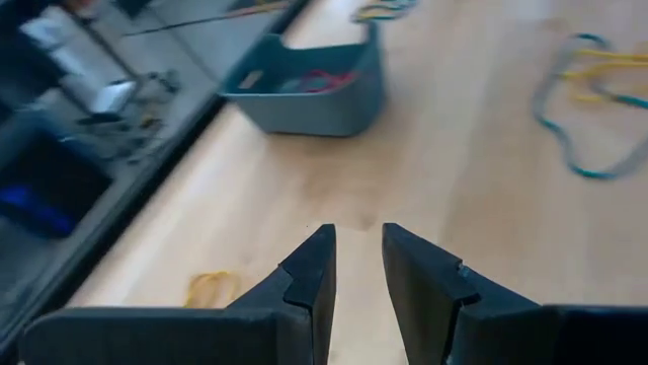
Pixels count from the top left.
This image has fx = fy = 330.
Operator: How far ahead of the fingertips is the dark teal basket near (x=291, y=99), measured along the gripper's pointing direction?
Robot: 18.3 centimetres
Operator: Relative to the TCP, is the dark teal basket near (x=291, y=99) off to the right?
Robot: no
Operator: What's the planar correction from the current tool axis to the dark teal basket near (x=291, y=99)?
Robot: 4.0 centimetres to the left; 3.0 centimetres up
